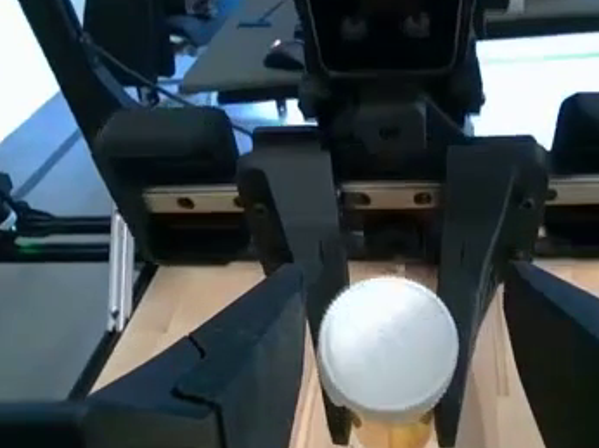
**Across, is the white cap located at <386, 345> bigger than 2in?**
No.

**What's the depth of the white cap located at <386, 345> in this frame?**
10.8cm.

